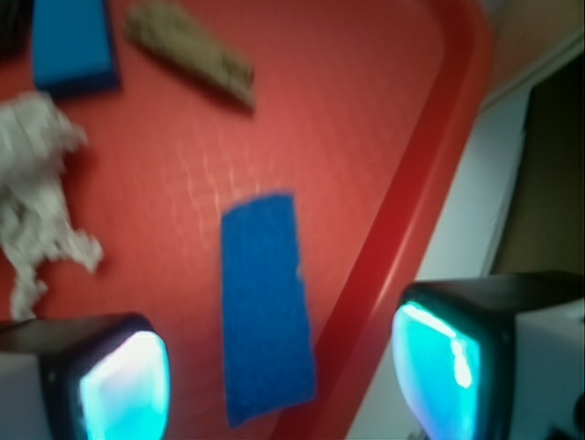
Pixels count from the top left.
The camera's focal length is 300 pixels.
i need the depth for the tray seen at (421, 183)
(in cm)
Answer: 12.5 cm.
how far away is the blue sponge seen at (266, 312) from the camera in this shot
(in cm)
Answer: 10.2 cm.
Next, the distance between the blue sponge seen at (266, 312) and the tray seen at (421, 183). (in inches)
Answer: 3.2 in.
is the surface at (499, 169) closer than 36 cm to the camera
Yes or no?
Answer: Yes.
